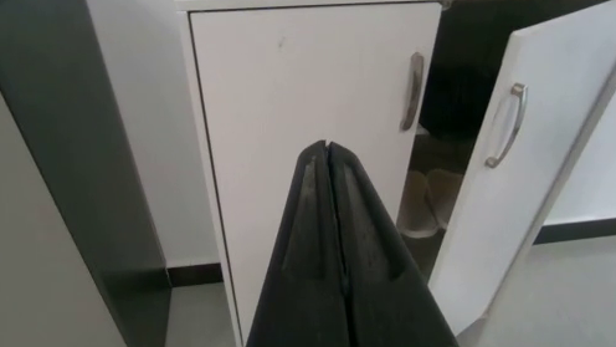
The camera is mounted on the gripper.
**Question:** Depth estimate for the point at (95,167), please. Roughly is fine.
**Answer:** Close to 0.55 m.

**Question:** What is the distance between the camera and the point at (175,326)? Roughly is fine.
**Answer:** 0.85 m.

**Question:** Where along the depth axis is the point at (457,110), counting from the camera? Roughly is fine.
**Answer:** 0.55 m, roughly.

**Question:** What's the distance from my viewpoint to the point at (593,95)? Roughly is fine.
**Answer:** About 0.49 m from the camera.

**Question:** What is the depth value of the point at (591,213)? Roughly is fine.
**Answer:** That's 1.04 m.

